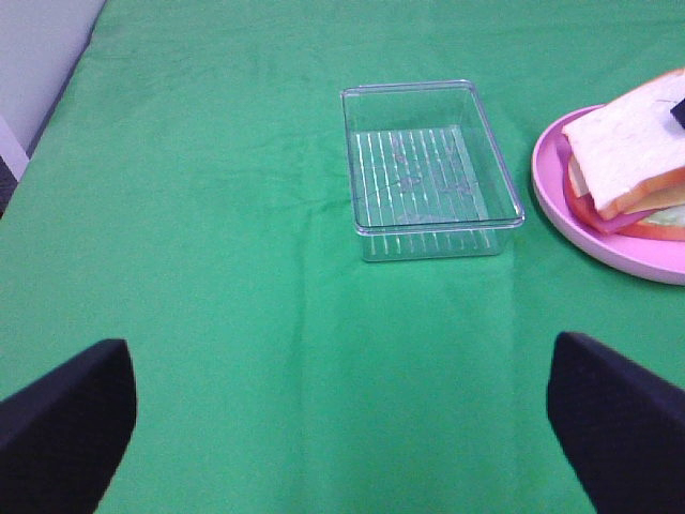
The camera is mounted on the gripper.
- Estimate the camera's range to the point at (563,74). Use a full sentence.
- The distance between the camera and the point at (563,74) comes out to 62.3 cm.
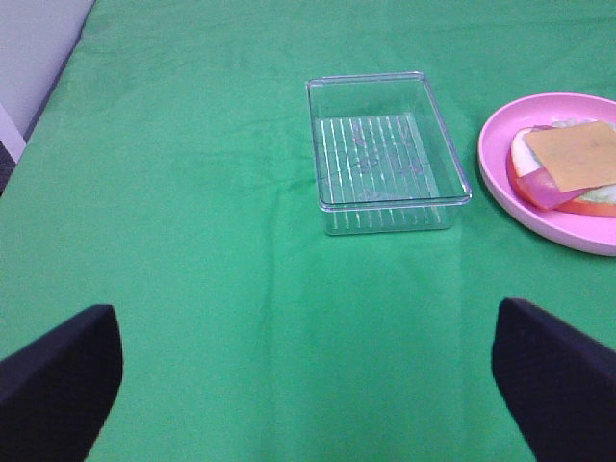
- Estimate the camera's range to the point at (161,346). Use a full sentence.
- The distance between the camera and the point at (161,346) comes out to 38.2 cm.
